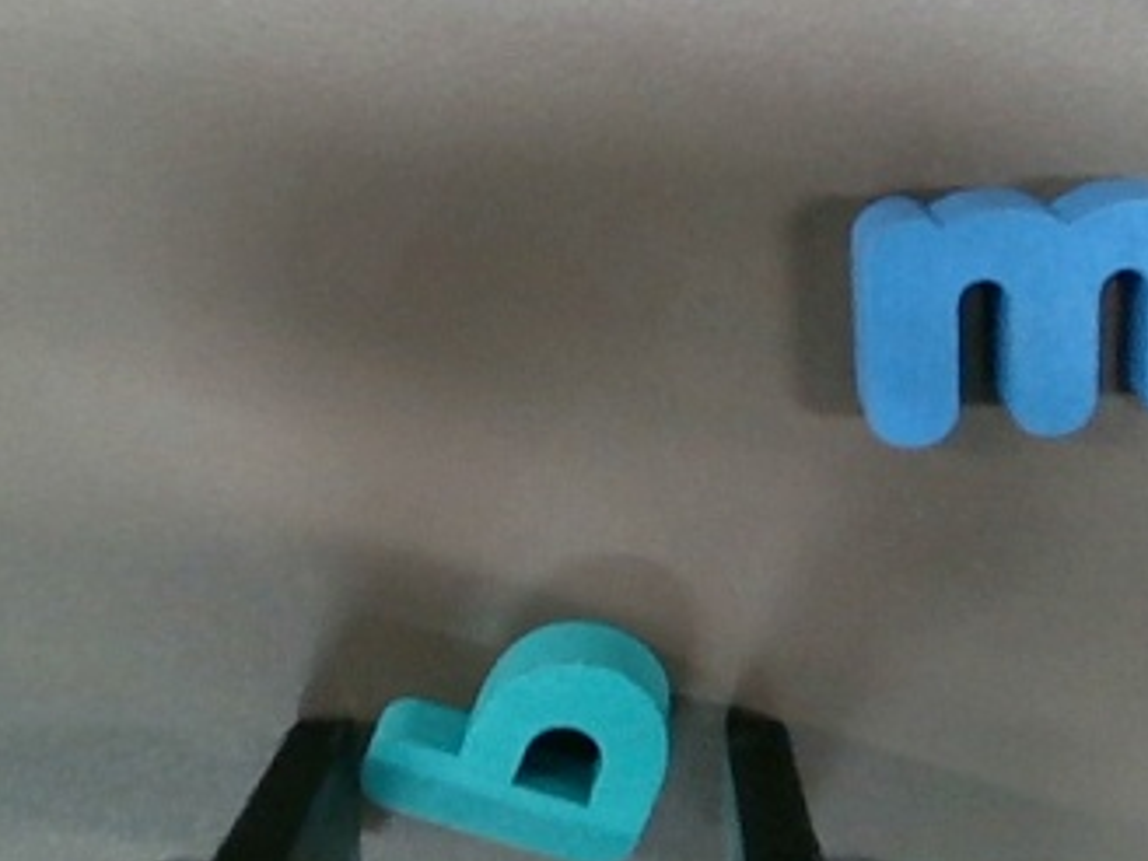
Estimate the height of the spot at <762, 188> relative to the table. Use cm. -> It's 0.0 cm up.
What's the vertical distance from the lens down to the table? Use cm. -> The camera is at 13.0 cm.
